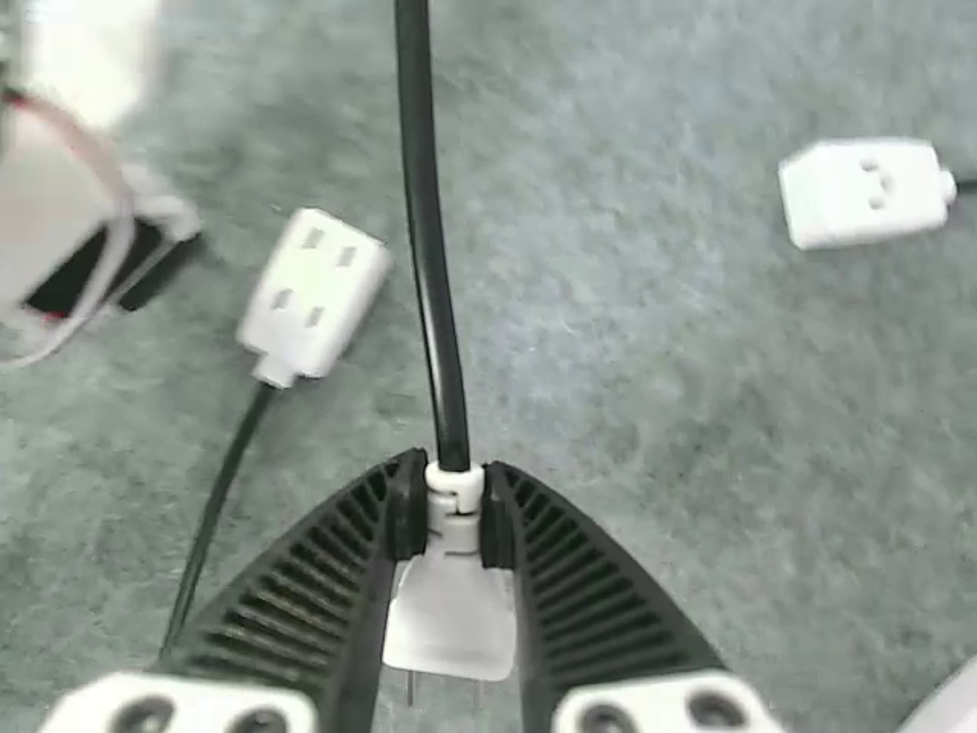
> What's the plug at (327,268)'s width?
Roughly 3.6cm.
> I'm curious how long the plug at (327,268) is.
Roughly 6.1cm.
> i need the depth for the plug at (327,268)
Roughly 23.9cm.
